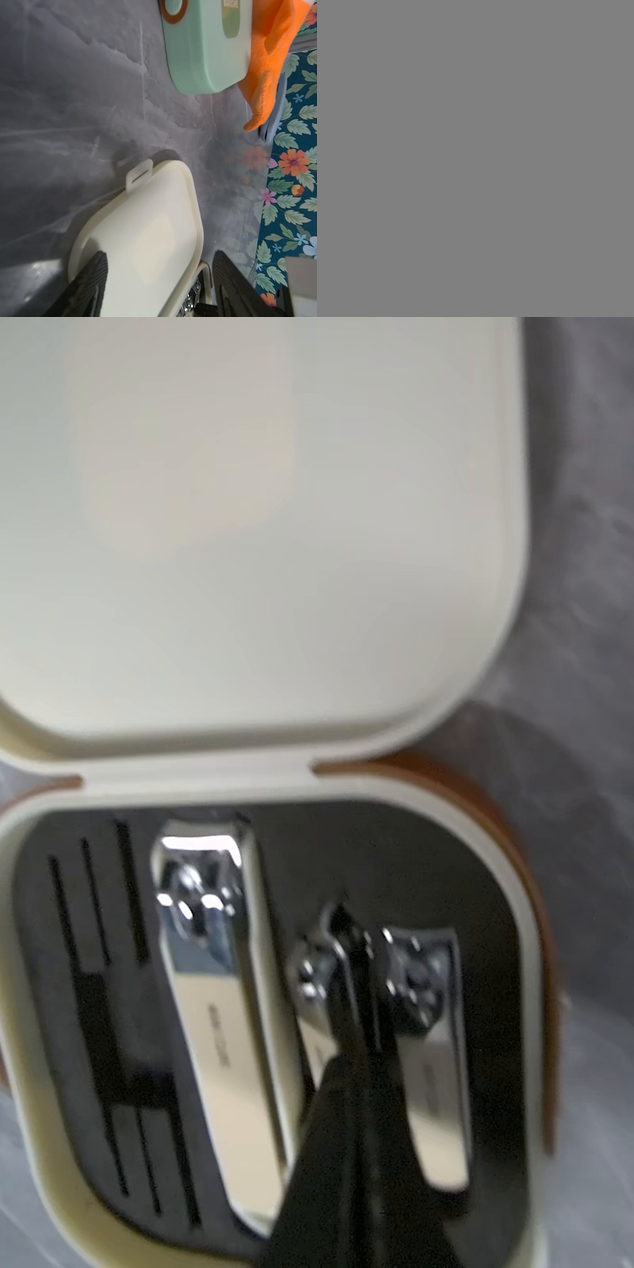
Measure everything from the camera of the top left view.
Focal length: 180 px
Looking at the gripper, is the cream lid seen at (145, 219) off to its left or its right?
left
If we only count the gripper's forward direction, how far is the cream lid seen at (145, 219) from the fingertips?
1.2 inches
